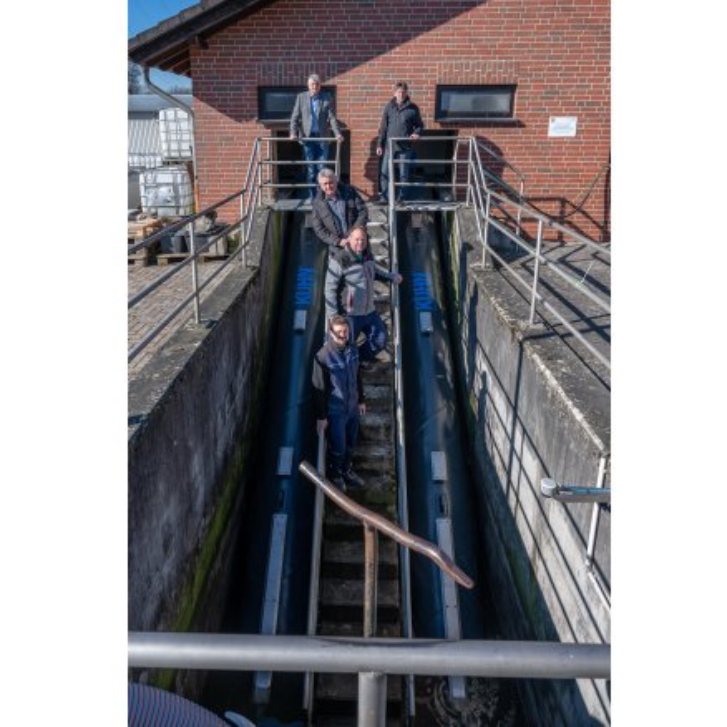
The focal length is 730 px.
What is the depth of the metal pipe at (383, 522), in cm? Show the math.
Edges: (298, 470), (474, 583)
Actual span ≈ 43.5 cm
Span in pixels = √((474 − 298)² + (583 − 470)²) = 209 px
Distance from the camera = focal length × actual span / span in pixels = 730 × 43.5 / 209 = 151.9 cm
